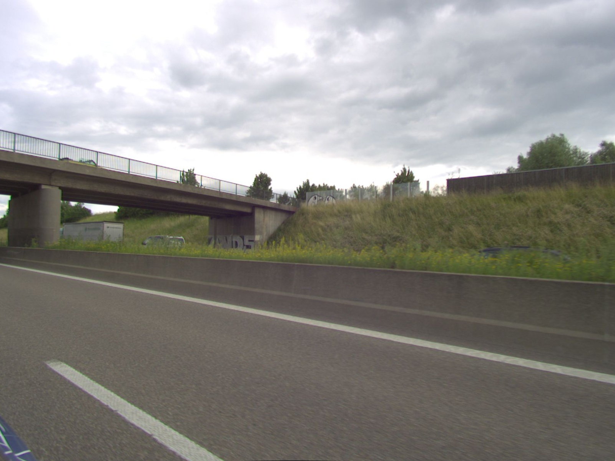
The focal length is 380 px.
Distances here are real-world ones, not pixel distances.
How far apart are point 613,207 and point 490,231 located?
7616 mm

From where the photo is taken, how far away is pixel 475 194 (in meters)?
36.3

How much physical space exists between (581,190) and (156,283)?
31516 mm

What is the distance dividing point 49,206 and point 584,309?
2737cm

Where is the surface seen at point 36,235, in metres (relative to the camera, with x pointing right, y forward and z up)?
(-17.37, 23.98, -0.33)

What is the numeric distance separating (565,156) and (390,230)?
16.1 m

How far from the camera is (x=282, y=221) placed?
47.8 metres

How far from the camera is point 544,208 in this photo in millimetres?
29633

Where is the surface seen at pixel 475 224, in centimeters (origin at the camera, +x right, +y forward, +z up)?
(1353, 3141, 50)

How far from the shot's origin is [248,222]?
43201 mm

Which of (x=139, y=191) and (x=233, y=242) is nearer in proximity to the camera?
(x=139, y=191)

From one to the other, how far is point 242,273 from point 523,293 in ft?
18.7

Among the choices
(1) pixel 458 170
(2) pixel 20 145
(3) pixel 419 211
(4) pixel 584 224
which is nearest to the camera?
(2) pixel 20 145

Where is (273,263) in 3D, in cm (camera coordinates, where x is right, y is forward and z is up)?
(-74, 826, -70)

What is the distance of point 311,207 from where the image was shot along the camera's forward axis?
47217mm

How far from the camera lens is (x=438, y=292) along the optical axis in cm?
598

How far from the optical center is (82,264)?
1496 cm

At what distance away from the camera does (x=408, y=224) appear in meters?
35.3

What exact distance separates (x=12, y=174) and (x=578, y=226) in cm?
3612

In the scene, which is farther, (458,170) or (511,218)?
(458,170)

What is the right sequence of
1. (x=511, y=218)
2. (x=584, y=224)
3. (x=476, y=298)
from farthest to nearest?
1. (x=511, y=218)
2. (x=584, y=224)
3. (x=476, y=298)

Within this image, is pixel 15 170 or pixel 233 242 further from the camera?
pixel 233 242

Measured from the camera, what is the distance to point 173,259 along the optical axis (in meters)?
10.8
